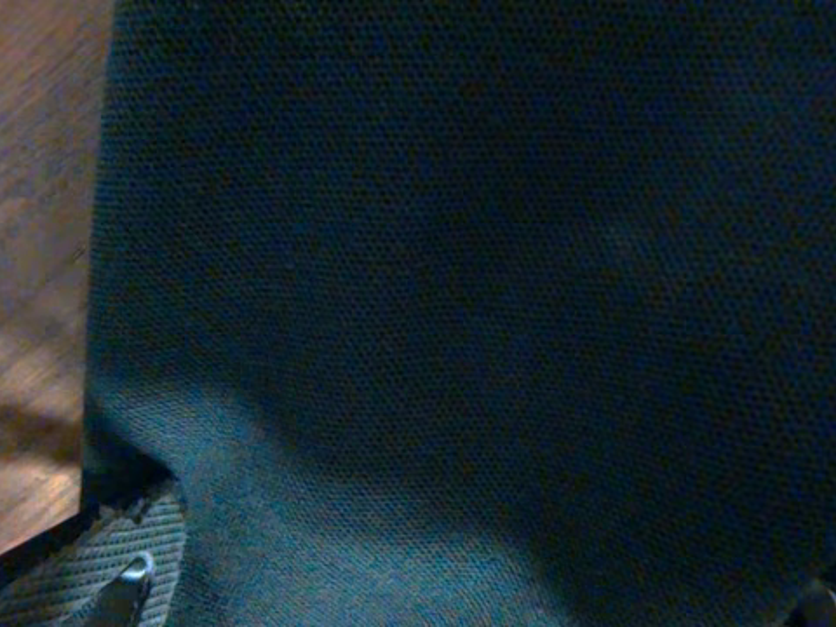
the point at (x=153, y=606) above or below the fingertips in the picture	Below
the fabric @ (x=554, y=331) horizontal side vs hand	Right
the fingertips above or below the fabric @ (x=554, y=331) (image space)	Below
